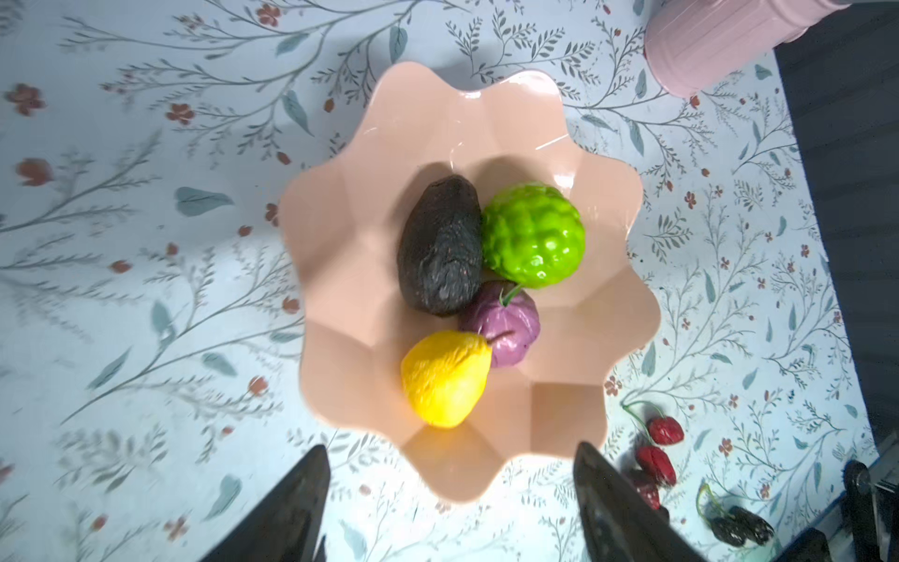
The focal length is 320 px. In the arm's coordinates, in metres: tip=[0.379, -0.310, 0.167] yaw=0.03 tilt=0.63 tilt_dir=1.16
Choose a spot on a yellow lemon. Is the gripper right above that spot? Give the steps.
Yellow lemon: at (445, 367)
Spot straight below the gripper: (393, 383)
Offset right in the image: about 0.023 m
Offset up in the image: about 0.013 m
Image right, in the arm's axes = (cos(yaw), sin(yaw)) = (cos(0.03), sin(0.03)) = (1.000, 0.030)
Image up, in the arm's axes = (-sin(yaw), cos(yaw)) = (-0.030, 1.000)
Move = offset right * image right + offset up * image up = 0.023 * (1.000, 0.030) + 0.013 * (-0.030, 1.000) = (0.023, 0.014) m
New position = tip + move = (0.379, -0.310) + (0.023, 0.014) = (0.402, -0.296) m
Length of the move = sqrt(0.023^2 + 0.014^2) = 0.027 m
Lined up (within 0.02 m)? 0.027 >= 0.02, so no
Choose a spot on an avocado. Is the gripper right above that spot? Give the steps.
Avocado: at (438, 256)
Spot straight below the gripper: (393, 383)
Offset right in the image: about 0.022 m
Offset up in the image: about 0.073 m
Image right, in the arm's axes = (cos(yaw), sin(yaw)) = (cos(0.03), sin(0.03)) = (1.000, 0.030)
Image up, in the arm's axes = (-sin(yaw), cos(yaw)) = (-0.030, 1.000)
Move = offset right * image right + offset up * image up = 0.022 * (1.000, 0.030) + 0.073 * (-0.030, 1.000) = (0.020, 0.074) m
New position = tip + move = (0.379, -0.310) + (0.020, 0.074) = (0.399, -0.236) m
Length of the move = sqrt(0.020^2 + 0.074^2) = 0.077 m
Lined up (within 0.02 m)? 0.077 >= 0.02, so no
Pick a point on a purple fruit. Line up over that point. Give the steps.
Purple fruit: at (507, 324)
Spot straight below the gripper: (393, 383)
Offset right in the image: about 0.068 m
Offset up in the image: about 0.034 m
Image right, in the arm's axes = (cos(yaw), sin(yaw)) = (cos(0.03), sin(0.03)) = (1.000, 0.030)
Image up, in the arm's axes = (-sin(yaw), cos(yaw)) = (-0.030, 1.000)
Move = offset right * image right + offset up * image up = 0.068 * (1.000, 0.030) + 0.034 * (-0.030, 1.000) = (0.067, 0.036) m
New position = tip + move = (0.379, -0.310) + (0.067, 0.036) = (0.446, -0.274) m
Length of the move = sqrt(0.067^2 + 0.036^2) = 0.076 m
Lined up to begin with (within 0.02 m)? 0.076 >= 0.02, so no
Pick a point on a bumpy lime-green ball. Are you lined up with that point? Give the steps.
Bumpy lime-green ball: at (532, 229)
Spot straight below the gripper: (393, 383)
Offset right in the image: about 0.077 m
Offset up in the image: about 0.089 m
Image right, in the arm's axes = (cos(yaw), sin(yaw)) = (cos(0.03), sin(0.03)) = (1.000, 0.030)
Image up, in the arm's axes = (-sin(yaw), cos(yaw)) = (-0.030, 1.000)
Move = offset right * image right + offset up * image up = 0.077 * (1.000, 0.030) + 0.089 * (-0.030, 1.000) = (0.074, 0.091) m
New position = tip + move = (0.379, -0.310) + (0.074, 0.091) = (0.453, -0.219) m
Length of the move = sqrt(0.074^2 + 0.091^2) = 0.117 m
Lined up (within 0.02 m)? 0.117 >= 0.02, so no
